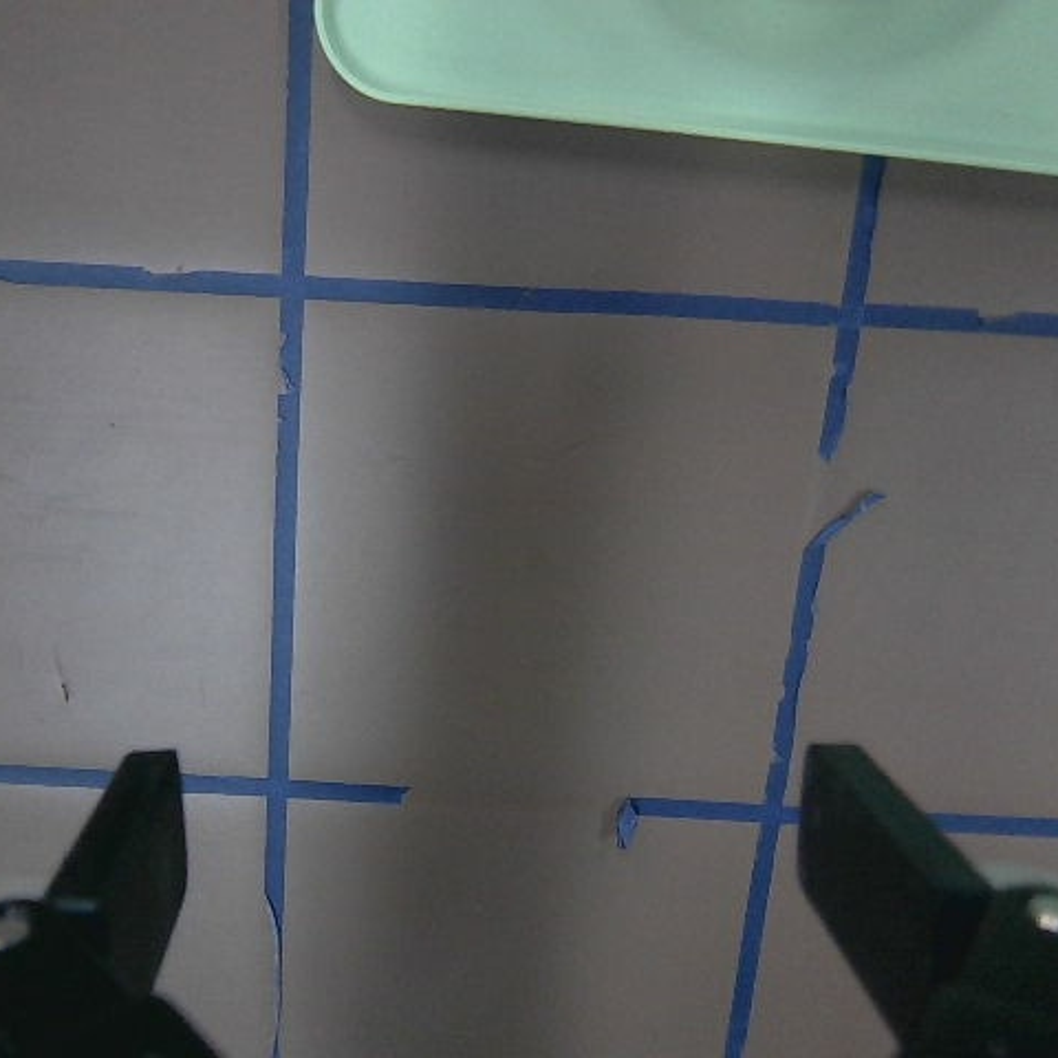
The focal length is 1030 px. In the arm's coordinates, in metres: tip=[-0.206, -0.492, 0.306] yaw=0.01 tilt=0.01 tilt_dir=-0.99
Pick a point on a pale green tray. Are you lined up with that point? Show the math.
Pale green tray: at (977, 82)
Where the gripper would land: (451, 464)
Gap right in the image ≈ 0.212 m
Gap up in the image ≈ 0.153 m
Image right, in the arm's axes = (cos(yaw), sin(yaw)) = (cos(0.01), sin(0.01)) = (1.000, 0.010)
Image up, in the arm's axes = (-sin(yaw), cos(yaw)) = (-0.010, 1.000)
Move = gap right × image right + gap up × image up = 0.212 × (1.000, 0.010) + 0.153 × (-0.010, 1.000) = (0.210, 0.155) m
Goal = tip + move = (-0.206, -0.492) + (0.210, 0.155) = (0.004, -0.337) m
Distance to move = √(0.210² + 0.155²) = 0.261 m
Lined up (within 0.02 m)? 0.261 ≥ 0.02, so no
